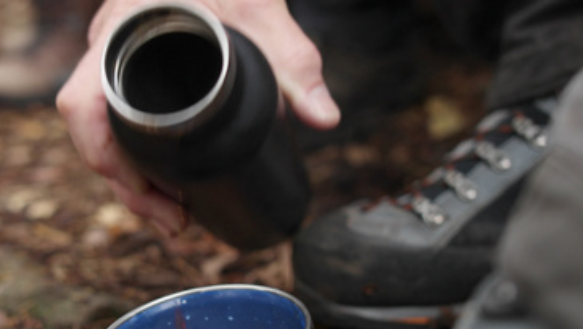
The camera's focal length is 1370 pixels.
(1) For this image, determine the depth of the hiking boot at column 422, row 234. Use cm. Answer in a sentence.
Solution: It's about 66.5 cm away.
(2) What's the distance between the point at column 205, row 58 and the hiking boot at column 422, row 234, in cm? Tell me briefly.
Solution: Looks like 13.9 cm.
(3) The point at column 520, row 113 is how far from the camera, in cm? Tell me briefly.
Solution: About 69.0 cm from the camera.
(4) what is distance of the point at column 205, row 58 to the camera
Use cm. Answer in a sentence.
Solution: The camera is 61.9 cm from the point at column 205, row 58.
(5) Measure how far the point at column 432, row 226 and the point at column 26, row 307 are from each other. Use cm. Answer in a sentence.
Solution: I get 23.2 cm.
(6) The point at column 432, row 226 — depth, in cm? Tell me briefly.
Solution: Close to 66.7 cm.
